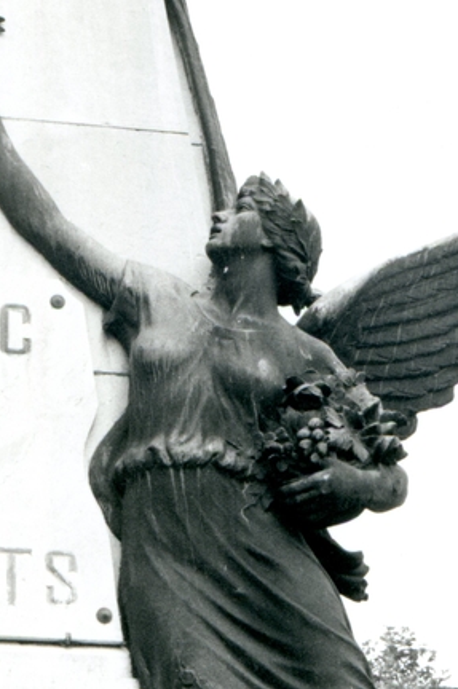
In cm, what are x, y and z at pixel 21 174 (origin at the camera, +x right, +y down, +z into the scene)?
(-67, -55, 796)

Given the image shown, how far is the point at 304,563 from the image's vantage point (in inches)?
296

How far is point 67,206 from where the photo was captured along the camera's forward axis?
8.04 meters

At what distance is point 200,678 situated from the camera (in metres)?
7.28

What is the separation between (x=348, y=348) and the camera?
8269mm

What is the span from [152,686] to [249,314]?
1278 mm

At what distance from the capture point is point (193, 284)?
26.3 ft

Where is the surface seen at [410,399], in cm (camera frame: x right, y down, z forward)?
(62, 19, 834)

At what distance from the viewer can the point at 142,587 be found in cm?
749

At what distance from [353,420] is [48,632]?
114 centimetres

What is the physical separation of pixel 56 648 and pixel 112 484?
1.88 feet

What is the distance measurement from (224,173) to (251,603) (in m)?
1.66

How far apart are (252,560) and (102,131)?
5.34 feet

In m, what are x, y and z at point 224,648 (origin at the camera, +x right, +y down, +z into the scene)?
(-0.01, 0.92, 7.36)

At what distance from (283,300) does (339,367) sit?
1.13ft

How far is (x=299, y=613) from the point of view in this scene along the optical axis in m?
7.37

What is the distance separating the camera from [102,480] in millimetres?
7677

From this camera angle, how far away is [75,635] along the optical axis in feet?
24.4
